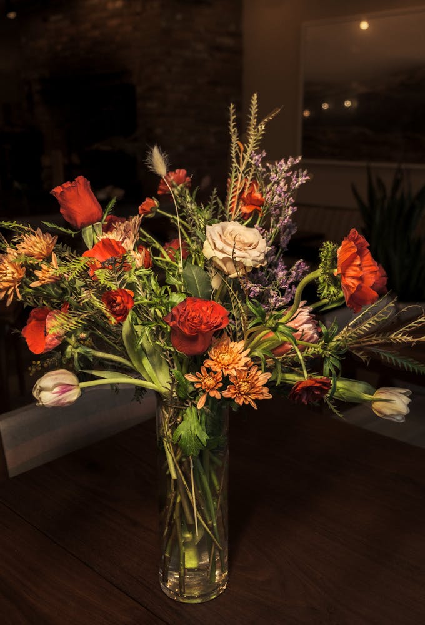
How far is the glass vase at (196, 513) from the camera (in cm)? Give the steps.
Endpoints: (180, 408), (180, 602)
Real size ≈ 23.7 cm
Size in pixels = 602 − 408 = 194 px
Focal length ≈ 610 px
Depth = focal length × real size ÷ size in pixels = 610 × 23.7 ÷ 194 = 74.5 cm
